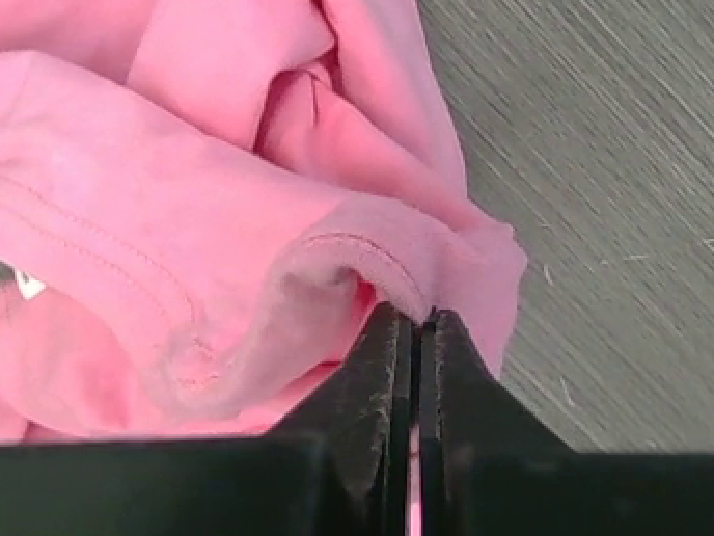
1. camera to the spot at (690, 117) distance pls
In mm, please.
The camera is 312 millimetres from the spot at (690, 117).
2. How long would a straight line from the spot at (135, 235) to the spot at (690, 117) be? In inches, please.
Best guess: 8.5 inches.
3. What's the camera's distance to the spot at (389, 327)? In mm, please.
Around 130 millimetres.
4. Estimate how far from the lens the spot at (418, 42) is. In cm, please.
That's 26.5 centimetres.
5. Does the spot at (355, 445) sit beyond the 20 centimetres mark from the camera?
no
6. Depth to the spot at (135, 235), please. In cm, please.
It's 22.6 centimetres away.
